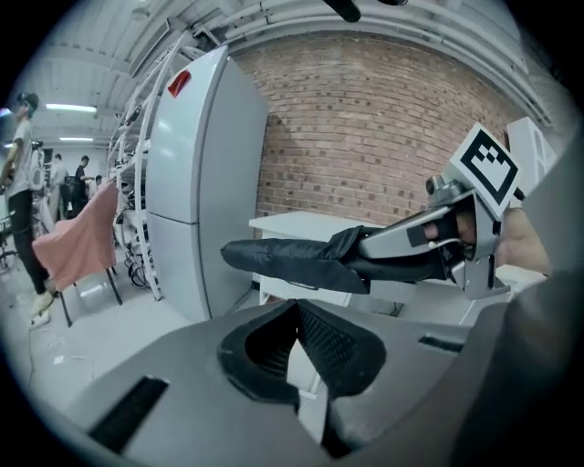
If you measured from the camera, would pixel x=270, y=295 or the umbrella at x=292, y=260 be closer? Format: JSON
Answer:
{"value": "umbrella at x=292, y=260"}
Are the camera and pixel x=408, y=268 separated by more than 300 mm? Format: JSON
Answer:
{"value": false}
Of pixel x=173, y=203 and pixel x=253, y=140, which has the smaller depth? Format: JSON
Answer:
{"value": "pixel x=173, y=203"}
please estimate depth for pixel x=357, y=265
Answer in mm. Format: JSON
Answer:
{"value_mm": 152}
